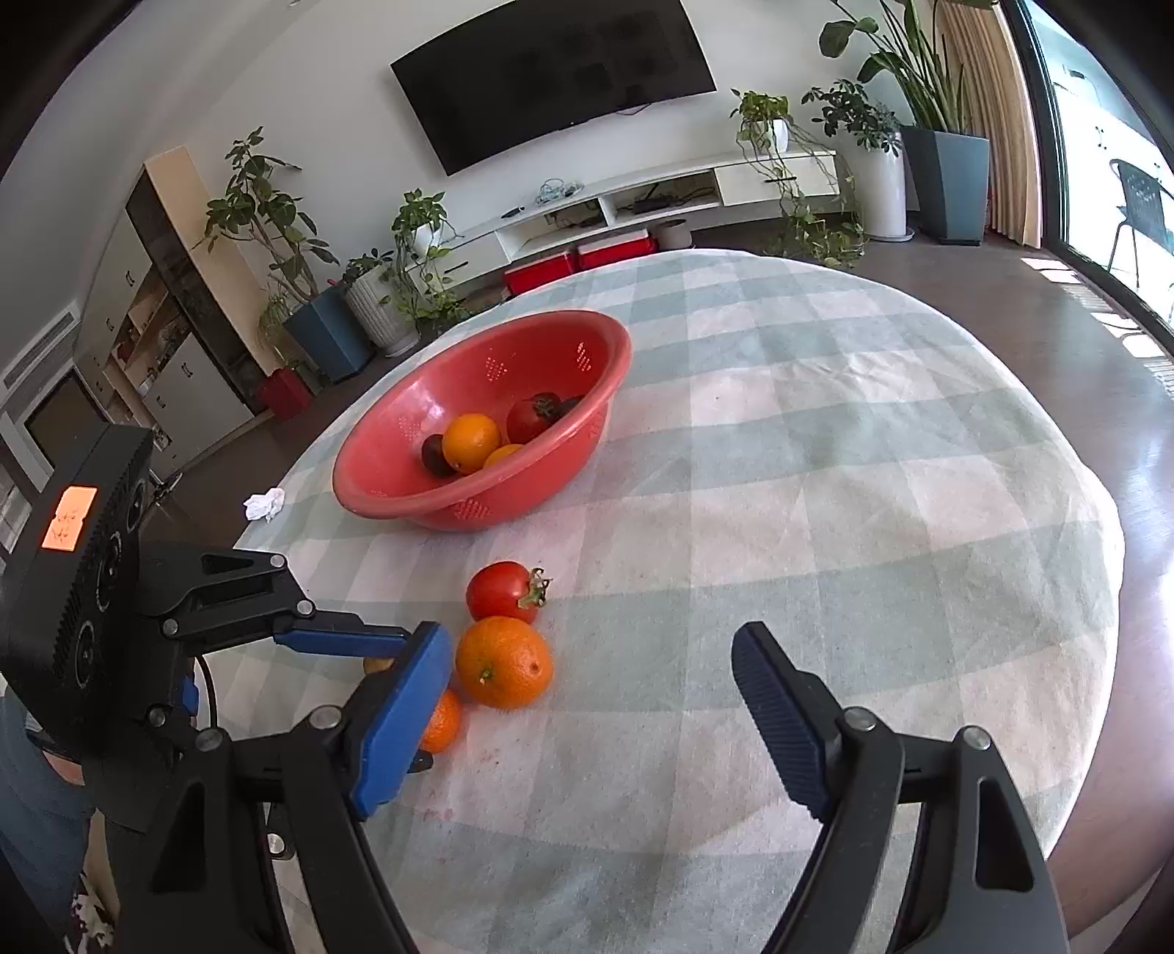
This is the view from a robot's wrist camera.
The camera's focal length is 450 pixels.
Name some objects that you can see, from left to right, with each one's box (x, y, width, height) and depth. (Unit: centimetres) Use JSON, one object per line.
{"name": "potted green plant", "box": [205, 127, 166, 253], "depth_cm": 180.5}
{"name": "crumpled white tissue", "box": [244, 487, 41, 35], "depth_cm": 36.8}
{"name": "red storage box", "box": [257, 367, 55, 53], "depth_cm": 224.6}
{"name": "red plastic basket", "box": [333, 310, 299, 221], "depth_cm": 26.8}
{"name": "potted green plant", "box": [341, 248, 78, 109], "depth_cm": 188.3}
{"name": "orange fruit", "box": [418, 688, 44, 67], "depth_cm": 15.7}
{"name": "white TV stand", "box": [439, 150, 401, 139], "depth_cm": 136.6}
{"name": "orange fruit", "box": [442, 414, 59, 61], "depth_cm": 26.7}
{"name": "orange fruit", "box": [455, 616, 99, 94], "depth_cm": 15.8}
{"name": "red tomato", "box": [466, 561, 85, 62], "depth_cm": 18.5}
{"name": "red storage box", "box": [504, 248, 76, 46], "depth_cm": 196.7}
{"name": "red tomato", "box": [506, 392, 55, 52], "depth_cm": 26.7}
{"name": "red storage box", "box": [578, 229, 79, 41], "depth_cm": 177.2}
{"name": "potted green plant", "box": [732, 90, 131, 177], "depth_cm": 132.4}

